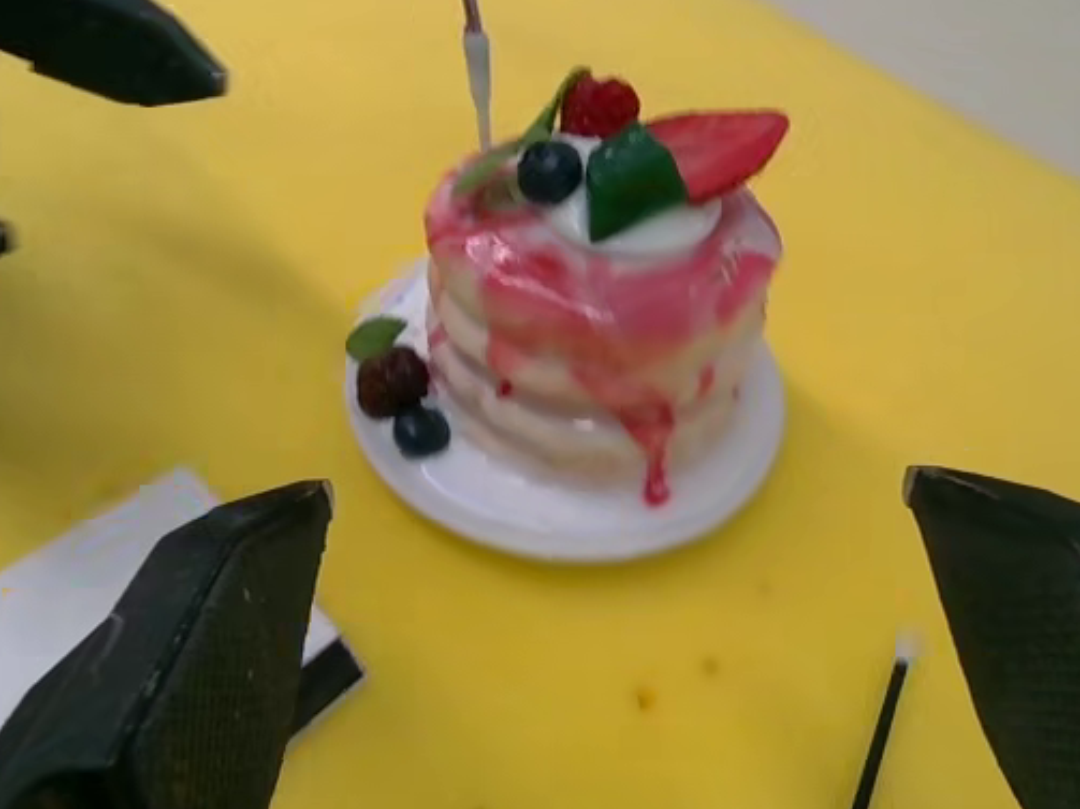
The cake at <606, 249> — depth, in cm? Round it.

Depth: 17 centimetres.

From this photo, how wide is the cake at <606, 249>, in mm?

About 78 millimetres across.

